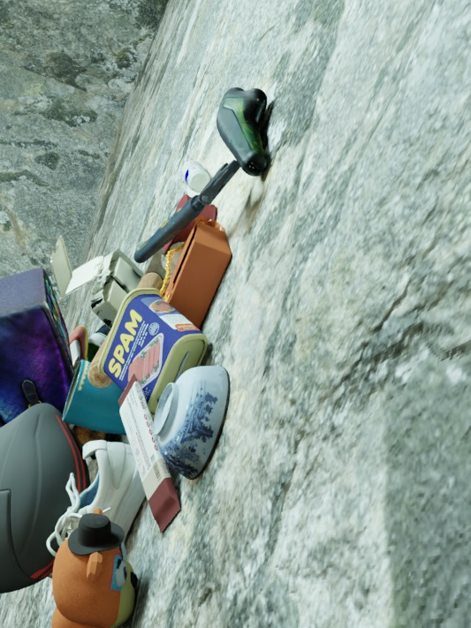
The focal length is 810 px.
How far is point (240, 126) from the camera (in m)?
0.881
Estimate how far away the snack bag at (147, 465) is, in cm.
83.5
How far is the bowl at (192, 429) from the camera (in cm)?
77.8
